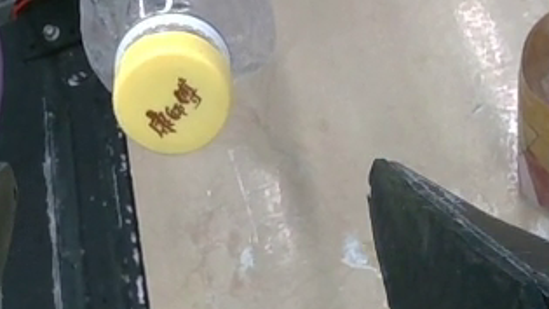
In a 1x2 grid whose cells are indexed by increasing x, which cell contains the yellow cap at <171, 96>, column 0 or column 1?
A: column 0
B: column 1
A
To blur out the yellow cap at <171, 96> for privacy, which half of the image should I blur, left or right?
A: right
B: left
B
